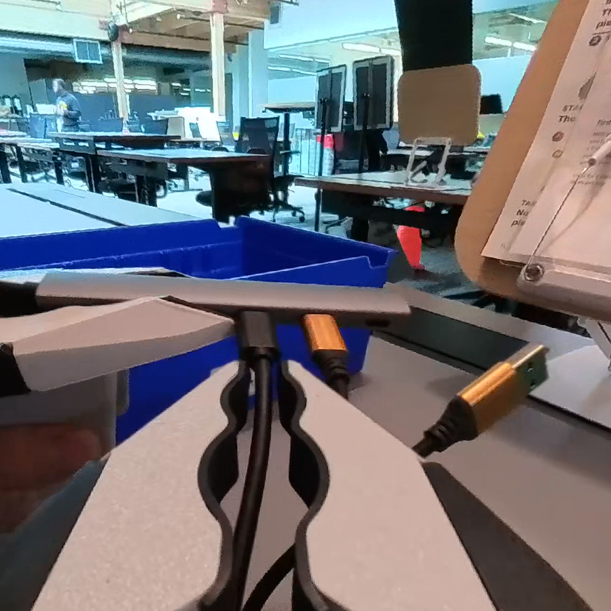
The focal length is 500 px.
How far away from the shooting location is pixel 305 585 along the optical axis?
0.214ft

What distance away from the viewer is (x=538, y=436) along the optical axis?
0.350 metres

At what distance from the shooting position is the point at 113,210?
1145 mm

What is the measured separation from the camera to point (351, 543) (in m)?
0.072

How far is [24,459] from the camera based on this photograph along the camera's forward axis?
14.6cm

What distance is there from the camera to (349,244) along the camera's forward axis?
0.440 metres

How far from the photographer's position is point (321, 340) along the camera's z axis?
15.4 cm

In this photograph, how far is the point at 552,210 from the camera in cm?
35.5

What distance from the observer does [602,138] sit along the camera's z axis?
1.183 feet
